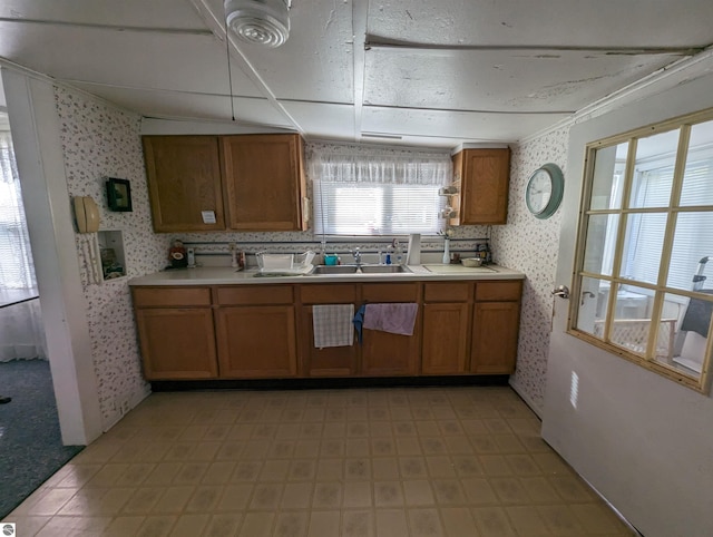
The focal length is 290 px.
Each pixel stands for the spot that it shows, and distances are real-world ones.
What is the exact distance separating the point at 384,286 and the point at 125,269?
1896 mm

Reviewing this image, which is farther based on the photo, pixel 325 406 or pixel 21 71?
pixel 325 406

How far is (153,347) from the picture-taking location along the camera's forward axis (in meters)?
2.24

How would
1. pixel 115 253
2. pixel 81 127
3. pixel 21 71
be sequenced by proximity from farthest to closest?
pixel 115 253 > pixel 81 127 > pixel 21 71

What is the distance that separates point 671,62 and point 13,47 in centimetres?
267

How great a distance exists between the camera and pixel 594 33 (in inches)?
37.5

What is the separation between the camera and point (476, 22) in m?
0.93

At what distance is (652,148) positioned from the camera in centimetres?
124

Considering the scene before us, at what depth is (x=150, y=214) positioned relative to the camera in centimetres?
239

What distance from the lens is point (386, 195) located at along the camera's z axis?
2.83 meters

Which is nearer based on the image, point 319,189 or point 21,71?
point 21,71

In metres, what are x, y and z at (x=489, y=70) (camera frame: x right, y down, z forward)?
(0.55, -0.82, 1.21)

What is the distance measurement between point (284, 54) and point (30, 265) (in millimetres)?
3177

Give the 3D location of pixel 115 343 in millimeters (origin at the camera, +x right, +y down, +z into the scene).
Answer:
(-1651, 515, 2004)

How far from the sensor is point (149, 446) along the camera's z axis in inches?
70.6

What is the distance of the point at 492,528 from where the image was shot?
130 cm

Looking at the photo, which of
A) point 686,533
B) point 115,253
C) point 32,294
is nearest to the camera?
point 686,533

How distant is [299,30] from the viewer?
1.01m

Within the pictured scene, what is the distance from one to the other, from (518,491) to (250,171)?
106 inches

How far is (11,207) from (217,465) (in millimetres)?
2924

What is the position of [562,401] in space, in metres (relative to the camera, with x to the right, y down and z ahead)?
(1.17, 0.75, 1.66)

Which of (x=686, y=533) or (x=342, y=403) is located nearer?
(x=686, y=533)

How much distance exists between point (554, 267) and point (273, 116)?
2135 millimetres
